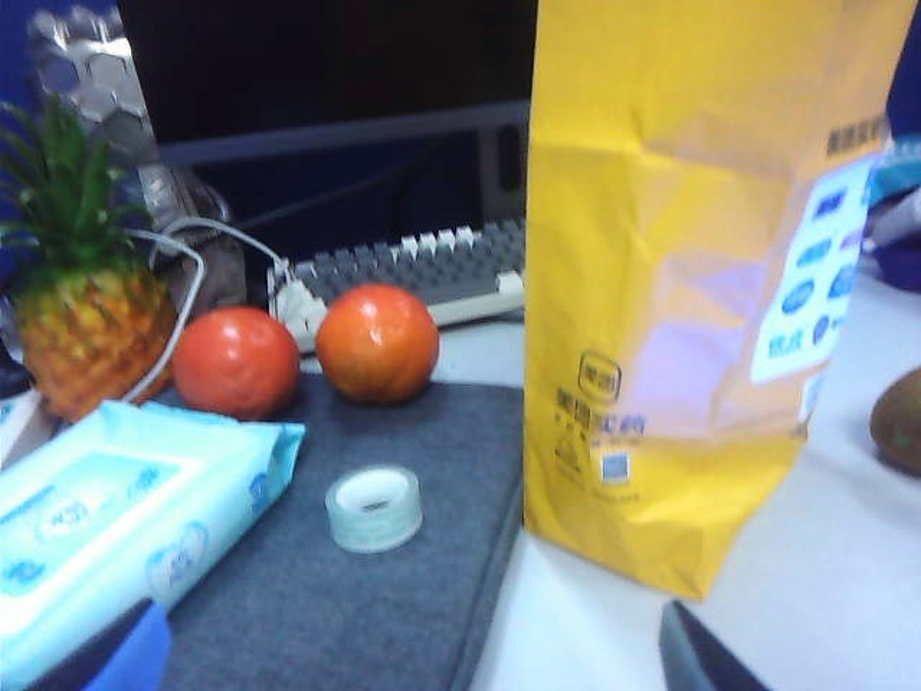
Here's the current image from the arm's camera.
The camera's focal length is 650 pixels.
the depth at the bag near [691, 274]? about 22.9 cm
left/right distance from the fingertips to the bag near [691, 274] 8.4 cm to the right
